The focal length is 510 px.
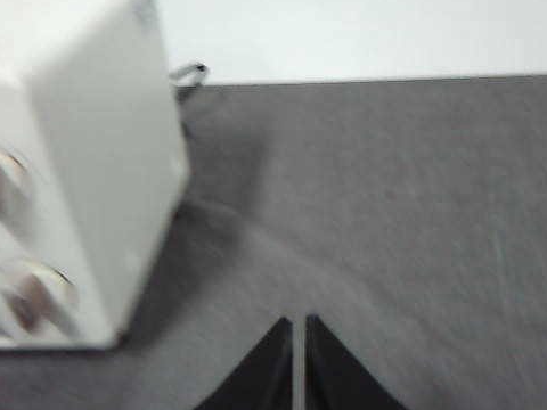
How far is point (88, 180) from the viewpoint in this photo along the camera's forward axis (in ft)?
0.900

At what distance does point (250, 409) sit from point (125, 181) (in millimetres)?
262

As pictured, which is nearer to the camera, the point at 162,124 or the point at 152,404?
the point at 152,404

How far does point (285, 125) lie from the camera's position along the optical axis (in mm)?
606

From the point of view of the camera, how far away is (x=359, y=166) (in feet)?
1.707

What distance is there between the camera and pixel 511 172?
1.617ft

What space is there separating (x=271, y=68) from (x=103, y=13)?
43.3 cm

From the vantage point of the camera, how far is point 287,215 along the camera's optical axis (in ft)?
1.510

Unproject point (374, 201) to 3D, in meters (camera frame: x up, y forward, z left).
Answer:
(0.004, 0.471, -0.093)

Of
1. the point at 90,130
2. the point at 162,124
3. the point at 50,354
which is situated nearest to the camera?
the point at 90,130

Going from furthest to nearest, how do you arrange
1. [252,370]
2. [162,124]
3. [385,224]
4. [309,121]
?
[309,121], [385,224], [162,124], [252,370]

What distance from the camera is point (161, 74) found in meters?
0.392

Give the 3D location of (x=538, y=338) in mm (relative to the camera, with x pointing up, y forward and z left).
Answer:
(-88, 331, -174)

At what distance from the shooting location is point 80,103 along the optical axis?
26.7cm

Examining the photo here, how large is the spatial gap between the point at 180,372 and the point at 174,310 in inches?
2.20

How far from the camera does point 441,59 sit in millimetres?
682

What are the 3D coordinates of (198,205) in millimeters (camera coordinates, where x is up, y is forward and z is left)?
(-1, 483, 70)

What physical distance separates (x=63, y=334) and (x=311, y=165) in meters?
0.297

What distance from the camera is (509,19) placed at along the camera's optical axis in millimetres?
645

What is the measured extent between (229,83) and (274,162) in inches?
9.17

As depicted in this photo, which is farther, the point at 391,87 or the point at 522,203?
the point at 391,87

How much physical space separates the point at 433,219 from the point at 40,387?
32.3 centimetres
